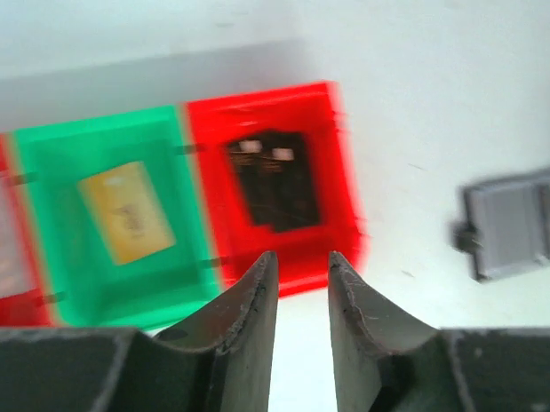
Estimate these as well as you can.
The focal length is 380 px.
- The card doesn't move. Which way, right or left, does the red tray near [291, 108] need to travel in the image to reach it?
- Left
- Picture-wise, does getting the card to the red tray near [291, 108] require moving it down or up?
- Up
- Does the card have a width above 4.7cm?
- Yes
